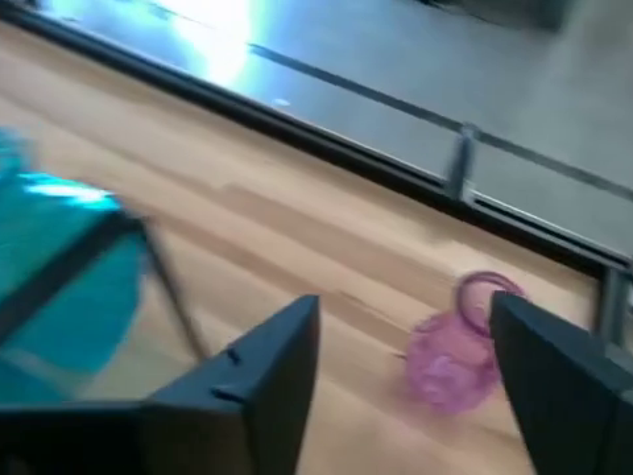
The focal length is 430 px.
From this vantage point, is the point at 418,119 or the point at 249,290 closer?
the point at 249,290

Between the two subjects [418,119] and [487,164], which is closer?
[487,164]

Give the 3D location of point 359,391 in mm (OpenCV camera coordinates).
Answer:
(29, 103, 286)

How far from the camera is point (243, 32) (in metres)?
2.265

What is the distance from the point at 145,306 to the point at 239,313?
68mm

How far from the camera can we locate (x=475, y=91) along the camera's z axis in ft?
6.526

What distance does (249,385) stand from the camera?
0.063 metres

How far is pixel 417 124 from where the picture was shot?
184.3 cm

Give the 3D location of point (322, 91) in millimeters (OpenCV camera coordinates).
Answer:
(32, -669, 1979)

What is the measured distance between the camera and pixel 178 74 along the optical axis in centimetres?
48.2

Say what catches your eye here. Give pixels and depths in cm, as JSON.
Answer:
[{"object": "small pink vase", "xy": [454, 355], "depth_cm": 23.0}]

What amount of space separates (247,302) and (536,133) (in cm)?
186.5

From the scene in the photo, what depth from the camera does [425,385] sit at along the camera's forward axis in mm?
252

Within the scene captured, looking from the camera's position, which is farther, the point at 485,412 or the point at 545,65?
the point at 545,65

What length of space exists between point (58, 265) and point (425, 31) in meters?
2.565

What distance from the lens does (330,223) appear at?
1.227ft

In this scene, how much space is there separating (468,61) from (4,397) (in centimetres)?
238.7

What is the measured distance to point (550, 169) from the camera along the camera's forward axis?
1.663 meters
